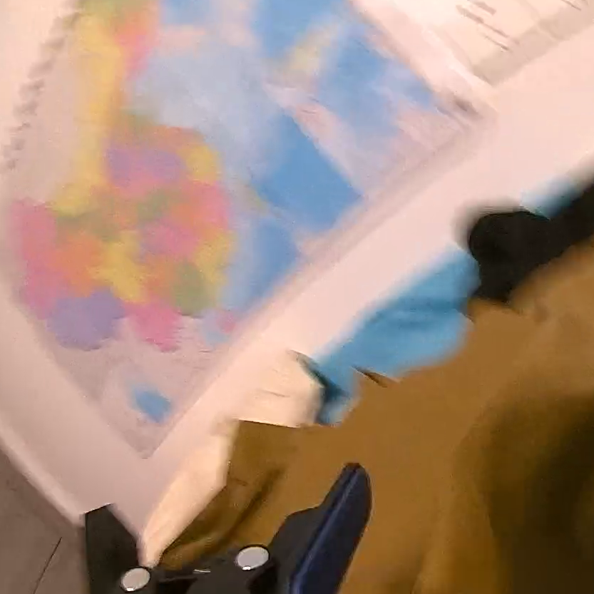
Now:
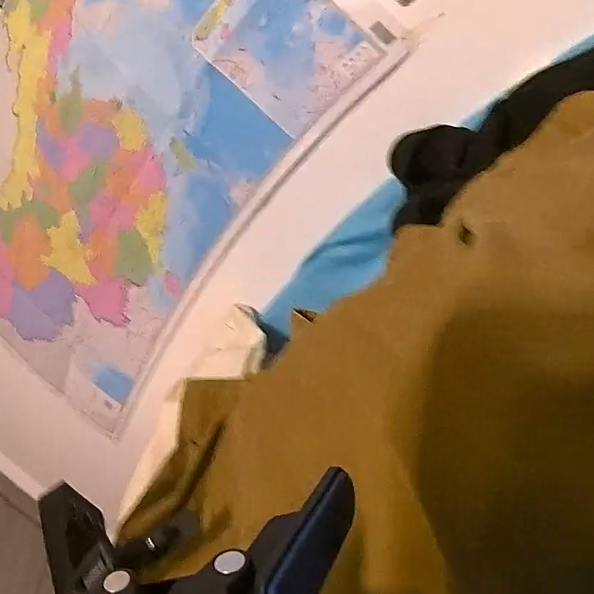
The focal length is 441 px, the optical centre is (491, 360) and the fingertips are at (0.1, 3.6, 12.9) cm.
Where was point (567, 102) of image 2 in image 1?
out of view
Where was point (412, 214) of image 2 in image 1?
[486, 293]
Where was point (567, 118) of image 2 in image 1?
out of view
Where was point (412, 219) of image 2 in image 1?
[485, 297]
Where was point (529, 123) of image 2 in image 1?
out of view
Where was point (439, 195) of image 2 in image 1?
[512, 276]
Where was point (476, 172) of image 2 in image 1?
[547, 259]
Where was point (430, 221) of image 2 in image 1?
[502, 301]
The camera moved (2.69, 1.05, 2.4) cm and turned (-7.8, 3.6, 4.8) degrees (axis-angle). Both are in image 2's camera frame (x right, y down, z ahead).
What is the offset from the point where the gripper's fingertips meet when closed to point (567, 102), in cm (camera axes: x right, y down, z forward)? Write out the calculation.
In image 1: out of view, so can't triangulate
Estimated depth ≈ 23.1 cm
Right of the camera ≈ 4.6 cm
Down from the camera ≈ -15.7 cm
From the fingertips = (right, down, depth) - fingertips = (4.6, -15.7, 23.1) - (0.1, 3.6, 12.9) = (4.5, -19.3, 10.2) cm
If I closed now, would that point be between the fingertips? no
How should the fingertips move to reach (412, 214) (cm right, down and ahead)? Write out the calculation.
In image 1: (486, 293)
Lens distortion: too large to triangulate
Estimated depth ≈ 33.6 cm
Right of the camera ≈ -6.3 cm
Down from the camera ≈ -11.7 cm
From the fingertips = (right, down, depth) - fingertips = (-6.3, -11.7, 33.6) - (0.1, 3.6, 12.9) = (-6.4, -15.3, 20.7) cm
If I closed now, would that point be between the fingertips? no
